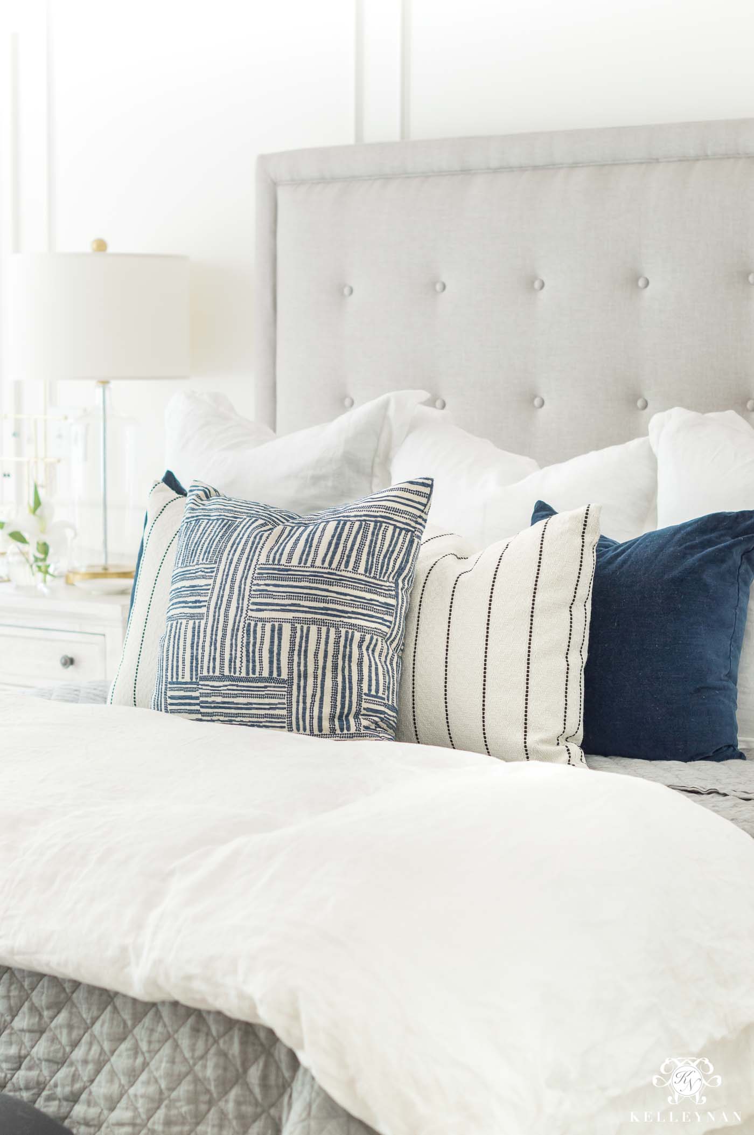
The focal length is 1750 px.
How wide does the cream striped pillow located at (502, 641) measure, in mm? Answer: 411 millimeters.
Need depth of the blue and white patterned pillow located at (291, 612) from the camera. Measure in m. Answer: 2.977 meters.
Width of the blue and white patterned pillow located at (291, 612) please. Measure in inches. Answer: 20.0 inches.
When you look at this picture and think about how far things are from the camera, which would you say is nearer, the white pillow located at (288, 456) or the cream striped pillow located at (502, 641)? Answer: The cream striped pillow.
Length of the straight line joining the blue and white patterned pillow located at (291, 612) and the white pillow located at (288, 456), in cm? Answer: 69.7 centimeters.
